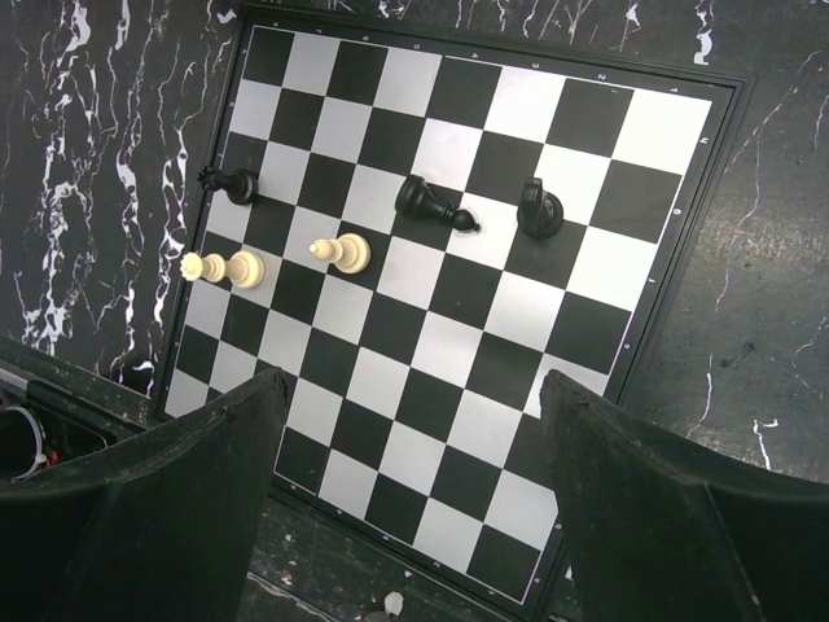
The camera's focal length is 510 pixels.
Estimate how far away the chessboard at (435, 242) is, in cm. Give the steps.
Physical size ~ 30.1 cm
Edges: (350, 524), (494, 48)
Apparent size = sqrt((494 - 350)**2 + (524 - 48)**2) = 497 px
Depth = focal length * physical size / apparent size = 510 * 30.1 / 497 = 30.9 cm
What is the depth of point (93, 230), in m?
0.44
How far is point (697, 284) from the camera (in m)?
0.27
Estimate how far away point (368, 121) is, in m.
0.31
